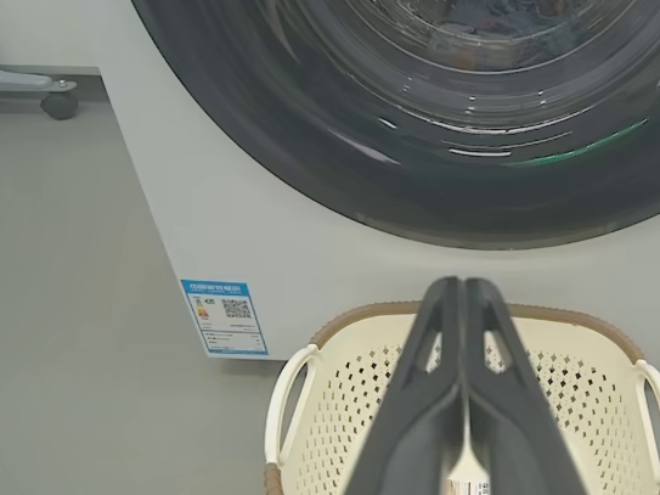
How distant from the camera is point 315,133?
16.58 inches

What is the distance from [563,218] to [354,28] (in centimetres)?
19.8

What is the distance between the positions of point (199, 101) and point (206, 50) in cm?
3.8

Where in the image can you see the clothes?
(512,3)

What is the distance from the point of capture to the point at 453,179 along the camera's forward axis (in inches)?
16.23

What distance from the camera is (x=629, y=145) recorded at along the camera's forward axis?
14.27 inches

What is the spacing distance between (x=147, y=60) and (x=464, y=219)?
24.8 cm

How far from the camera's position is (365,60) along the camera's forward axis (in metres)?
0.42

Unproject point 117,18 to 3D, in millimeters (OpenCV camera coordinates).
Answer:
(-139, -152, 422)

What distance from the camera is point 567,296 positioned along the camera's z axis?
1.621 ft

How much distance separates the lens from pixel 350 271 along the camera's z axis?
527 mm

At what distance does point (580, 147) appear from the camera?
376 mm

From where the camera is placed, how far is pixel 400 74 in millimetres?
420

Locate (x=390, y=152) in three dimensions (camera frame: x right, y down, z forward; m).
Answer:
(0.043, -0.067, 0.418)
